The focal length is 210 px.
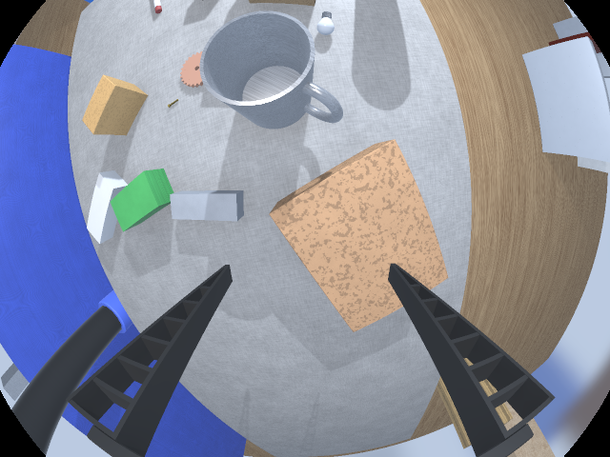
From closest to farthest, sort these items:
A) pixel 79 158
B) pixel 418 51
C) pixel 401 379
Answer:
pixel 418 51 < pixel 79 158 < pixel 401 379

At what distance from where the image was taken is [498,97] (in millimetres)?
670

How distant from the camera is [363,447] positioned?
1.849 feet

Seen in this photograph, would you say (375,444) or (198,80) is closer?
(198,80)

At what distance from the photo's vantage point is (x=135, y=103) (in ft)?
0.630

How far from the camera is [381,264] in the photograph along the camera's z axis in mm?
207

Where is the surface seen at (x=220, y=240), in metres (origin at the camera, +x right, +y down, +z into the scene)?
(-0.111, 0.016, 0.267)

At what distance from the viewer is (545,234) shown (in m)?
0.906

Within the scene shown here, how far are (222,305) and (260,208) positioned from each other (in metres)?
0.166

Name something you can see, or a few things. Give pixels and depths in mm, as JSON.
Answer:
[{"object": "block", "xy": [208, 205], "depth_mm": 226}, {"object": "gear", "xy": [192, 71], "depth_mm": 193}, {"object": "box", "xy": [362, 232], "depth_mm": 197}, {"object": "bulb", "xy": [326, 24], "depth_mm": 166}, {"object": "mug", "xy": [266, 69], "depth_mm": 199}]

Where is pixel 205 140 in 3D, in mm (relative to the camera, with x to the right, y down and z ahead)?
(-122, -108, 228)

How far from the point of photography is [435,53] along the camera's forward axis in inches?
7.27

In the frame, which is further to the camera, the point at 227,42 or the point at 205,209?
the point at 205,209

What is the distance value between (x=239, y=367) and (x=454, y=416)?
1.458 metres

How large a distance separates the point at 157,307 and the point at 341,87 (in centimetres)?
45.0

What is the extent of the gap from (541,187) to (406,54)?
1.619 m

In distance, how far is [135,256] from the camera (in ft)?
0.913

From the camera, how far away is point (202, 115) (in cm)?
21.8
